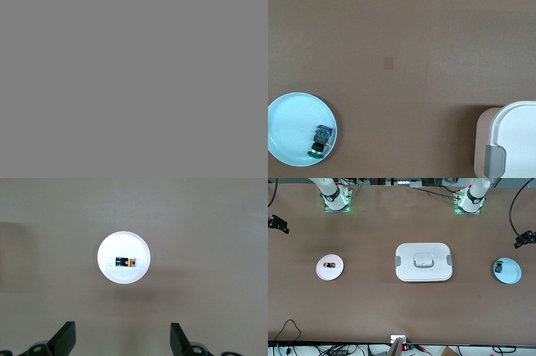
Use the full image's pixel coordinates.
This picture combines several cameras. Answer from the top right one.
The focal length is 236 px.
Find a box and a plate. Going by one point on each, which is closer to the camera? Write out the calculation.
Box: pixel (534, 168), depth ≈ 45.6 cm
Plate: pixel (286, 123), depth ≈ 58.4 cm
Depths: 45.6 < 58.4
Closer to the camera: box
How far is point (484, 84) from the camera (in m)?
0.59
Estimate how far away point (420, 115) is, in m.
0.59
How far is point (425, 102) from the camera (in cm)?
58.9
